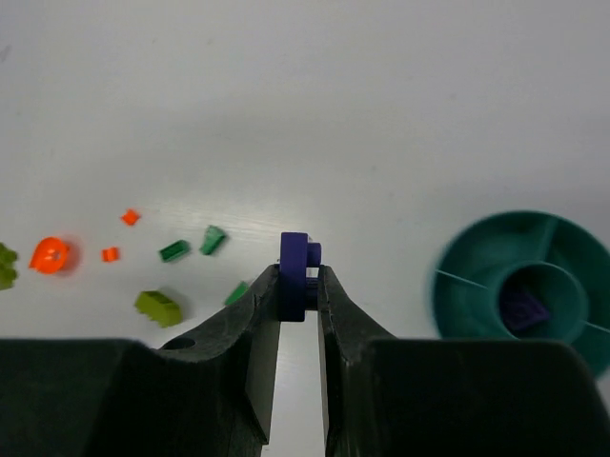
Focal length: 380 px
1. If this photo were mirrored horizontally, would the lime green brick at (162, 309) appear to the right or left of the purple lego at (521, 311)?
Right
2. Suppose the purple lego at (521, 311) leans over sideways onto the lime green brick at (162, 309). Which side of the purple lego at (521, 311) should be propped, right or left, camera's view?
Left
